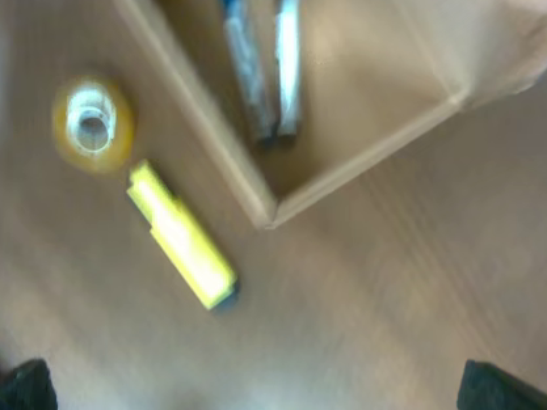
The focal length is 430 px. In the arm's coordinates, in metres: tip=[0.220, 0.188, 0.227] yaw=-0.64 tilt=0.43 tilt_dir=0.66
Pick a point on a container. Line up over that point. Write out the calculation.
Container: at (370, 153)
Where the gripper would land: (225, 265)
Offset right in the picture ≈ 0.115 m
Offset up in the picture ≈ 0.088 m
Picture right, in the arm's axes = (cos(yaw), sin(yaw)) = (cos(-0.64), sin(-0.64)) = (0.802, -0.597)
Picture up, in the arm's axes = (-sin(yaw), cos(yaw)) = (0.597, 0.802)
Move = offset right × picture right + offset up × picture up = 0.115 × (0.802, -0.597) + 0.088 × (0.597, 0.802) = (0.145, 0.002) m
Goal = tip + move = (0.220, 0.188) + (0.145, 0.002) = (0.365, 0.190) m
Distance to move = √(0.145² + 0.002²) = 0.145 m
Lined up to begin with (within 0.02 m)? 0.145 ≥ 0.02, so no
